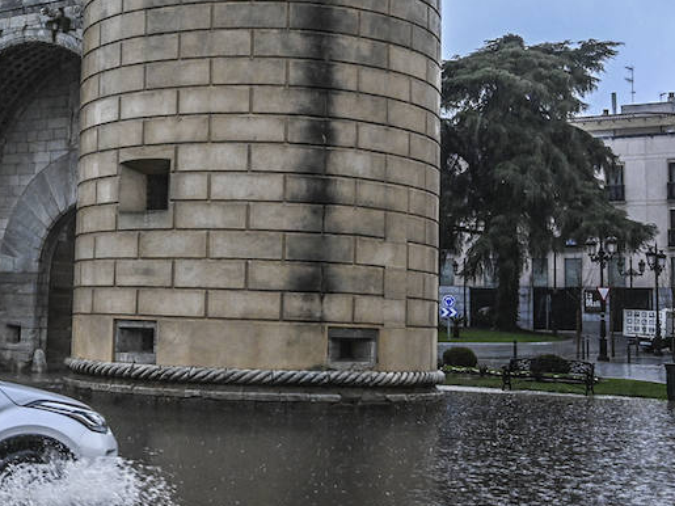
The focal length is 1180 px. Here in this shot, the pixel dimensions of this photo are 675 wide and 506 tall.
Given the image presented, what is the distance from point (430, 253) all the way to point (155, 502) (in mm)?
9287

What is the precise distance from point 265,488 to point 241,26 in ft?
25.9

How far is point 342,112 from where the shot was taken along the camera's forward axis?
1522cm

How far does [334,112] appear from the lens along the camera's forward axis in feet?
49.8

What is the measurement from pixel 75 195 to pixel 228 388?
7920 millimetres

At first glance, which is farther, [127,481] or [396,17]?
[396,17]

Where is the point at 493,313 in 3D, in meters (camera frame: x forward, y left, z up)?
(55.84, -7.01, -2.70)

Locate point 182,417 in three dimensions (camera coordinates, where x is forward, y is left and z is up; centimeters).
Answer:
(1323, 174, -183)

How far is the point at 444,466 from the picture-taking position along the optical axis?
1025cm

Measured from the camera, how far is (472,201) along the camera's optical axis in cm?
4008

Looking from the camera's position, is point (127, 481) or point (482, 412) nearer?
point (127, 481)

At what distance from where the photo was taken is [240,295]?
1480cm

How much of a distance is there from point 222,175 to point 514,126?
84.0ft

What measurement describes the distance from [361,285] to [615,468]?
5.33 m

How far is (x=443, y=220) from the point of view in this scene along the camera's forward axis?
4030 centimetres

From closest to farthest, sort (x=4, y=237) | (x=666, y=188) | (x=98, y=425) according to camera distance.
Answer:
(x=98, y=425)
(x=4, y=237)
(x=666, y=188)

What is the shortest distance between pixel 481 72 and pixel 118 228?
25.4m

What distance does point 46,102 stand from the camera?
22298 mm

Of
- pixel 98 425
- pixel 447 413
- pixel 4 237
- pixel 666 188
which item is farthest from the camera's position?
pixel 666 188

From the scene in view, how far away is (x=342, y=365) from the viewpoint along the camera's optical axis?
15.1 metres

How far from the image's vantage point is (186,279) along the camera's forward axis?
15.0 m

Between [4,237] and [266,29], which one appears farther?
[4,237]

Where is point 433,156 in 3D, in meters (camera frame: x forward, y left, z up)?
(16.68, -1.31, 1.36)
